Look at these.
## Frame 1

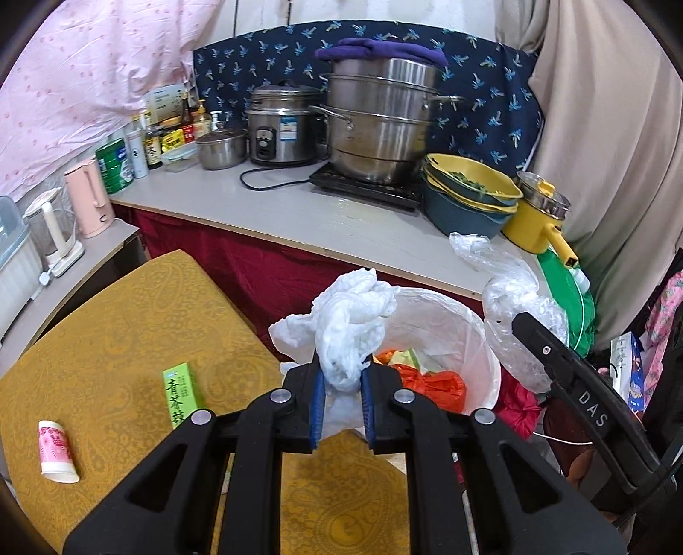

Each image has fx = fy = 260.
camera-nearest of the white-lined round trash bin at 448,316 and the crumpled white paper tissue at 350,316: crumpled white paper tissue
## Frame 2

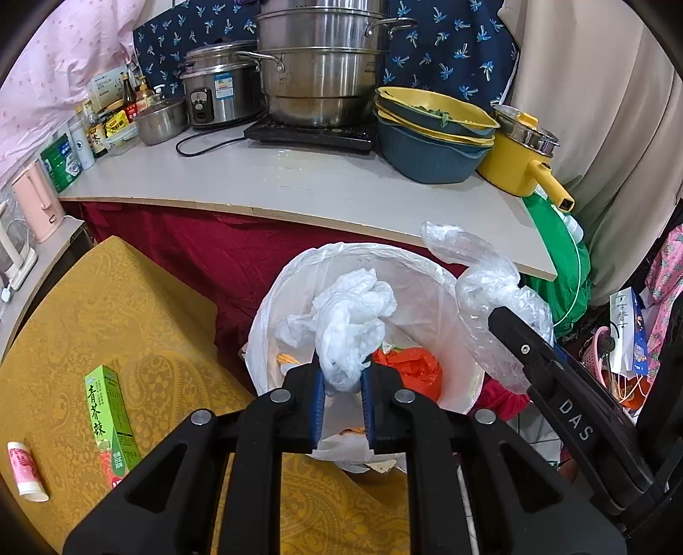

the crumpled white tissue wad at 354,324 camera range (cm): 10.5
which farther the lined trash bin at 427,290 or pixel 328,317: lined trash bin at 427,290
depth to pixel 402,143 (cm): 39.8
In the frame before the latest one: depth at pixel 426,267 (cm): 46.5
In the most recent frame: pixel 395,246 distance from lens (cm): 33.8
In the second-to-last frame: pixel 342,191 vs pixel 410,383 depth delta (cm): 26.3
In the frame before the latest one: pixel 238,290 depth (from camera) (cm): 80.9
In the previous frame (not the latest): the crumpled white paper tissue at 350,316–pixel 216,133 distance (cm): 88.6
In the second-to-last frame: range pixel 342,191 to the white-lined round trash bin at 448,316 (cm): 41.4
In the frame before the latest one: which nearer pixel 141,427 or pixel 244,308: pixel 141,427
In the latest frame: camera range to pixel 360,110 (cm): 47.5
